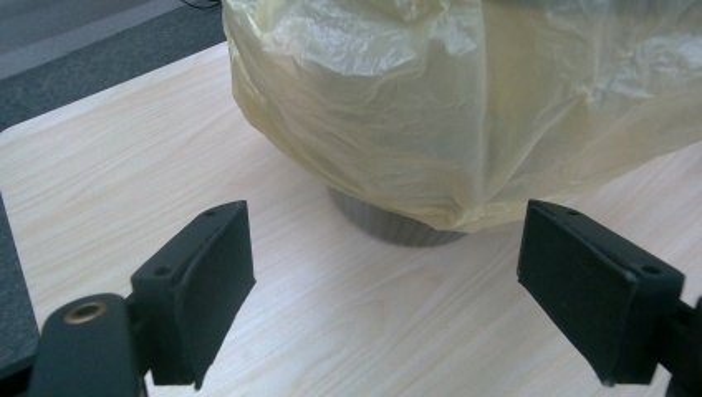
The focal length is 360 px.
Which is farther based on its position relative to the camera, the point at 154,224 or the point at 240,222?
the point at 154,224

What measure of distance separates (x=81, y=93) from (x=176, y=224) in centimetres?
121.1

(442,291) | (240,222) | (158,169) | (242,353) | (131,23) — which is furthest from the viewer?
(131,23)

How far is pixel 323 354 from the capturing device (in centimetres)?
27.9

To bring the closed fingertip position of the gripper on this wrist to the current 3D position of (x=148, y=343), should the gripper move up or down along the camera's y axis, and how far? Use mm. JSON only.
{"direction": "down", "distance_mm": 19}

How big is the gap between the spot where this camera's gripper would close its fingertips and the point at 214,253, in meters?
0.053

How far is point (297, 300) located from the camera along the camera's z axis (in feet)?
0.972

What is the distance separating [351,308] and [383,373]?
0.054 m

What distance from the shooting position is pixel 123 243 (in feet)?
1.021

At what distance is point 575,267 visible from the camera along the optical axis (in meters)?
0.079

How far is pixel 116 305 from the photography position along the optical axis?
0.207 ft

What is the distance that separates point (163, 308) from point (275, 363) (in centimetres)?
23.7

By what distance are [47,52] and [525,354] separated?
1.692m

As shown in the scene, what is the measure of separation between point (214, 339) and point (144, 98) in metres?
0.384

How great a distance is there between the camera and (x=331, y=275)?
1.005ft

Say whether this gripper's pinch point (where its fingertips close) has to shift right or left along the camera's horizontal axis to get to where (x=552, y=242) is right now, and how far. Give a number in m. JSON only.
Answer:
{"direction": "right", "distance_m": 0.039}

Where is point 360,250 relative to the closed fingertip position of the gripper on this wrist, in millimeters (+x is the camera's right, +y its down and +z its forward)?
(-2, 38, 203)

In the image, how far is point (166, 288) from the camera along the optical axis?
6.4 centimetres

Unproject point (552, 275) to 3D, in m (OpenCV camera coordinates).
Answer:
(0.049, 0.019, 0.087)

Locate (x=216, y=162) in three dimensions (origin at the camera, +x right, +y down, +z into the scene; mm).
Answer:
(-132, -35, 350)

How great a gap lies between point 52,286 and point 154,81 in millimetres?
226

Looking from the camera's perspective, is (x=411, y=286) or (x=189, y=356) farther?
(x=411, y=286)

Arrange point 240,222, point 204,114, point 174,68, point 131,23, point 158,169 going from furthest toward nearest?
point 131,23 → point 174,68 → point 204,114 → point 158,169 → point 240,222

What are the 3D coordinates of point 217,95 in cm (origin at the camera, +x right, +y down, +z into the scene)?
(-14.4, -11.2, 38.7)

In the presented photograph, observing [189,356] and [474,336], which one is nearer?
[189,356]

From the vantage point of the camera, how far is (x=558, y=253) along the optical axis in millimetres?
84

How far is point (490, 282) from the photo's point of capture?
0.308m
